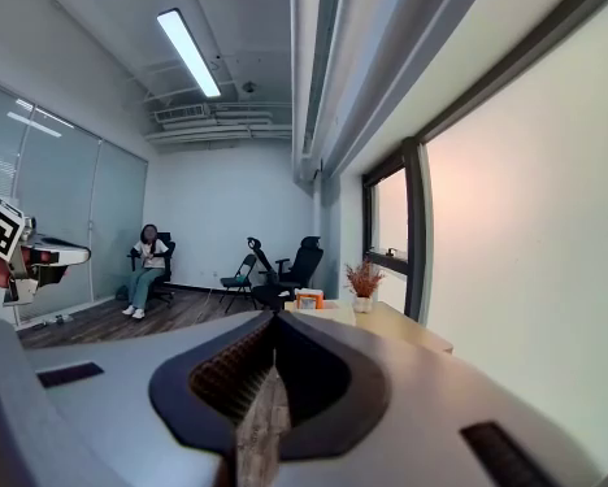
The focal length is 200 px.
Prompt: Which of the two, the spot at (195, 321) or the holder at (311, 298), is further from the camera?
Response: The spot at (195, 321).

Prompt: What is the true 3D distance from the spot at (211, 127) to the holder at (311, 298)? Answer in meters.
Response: 3.08 m.

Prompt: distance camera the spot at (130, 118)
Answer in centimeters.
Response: 208 cm.

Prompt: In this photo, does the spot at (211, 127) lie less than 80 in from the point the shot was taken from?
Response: No.

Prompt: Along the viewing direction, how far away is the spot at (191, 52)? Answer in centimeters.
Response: 113 cm.

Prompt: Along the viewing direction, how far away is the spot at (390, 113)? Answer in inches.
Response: 37 in.

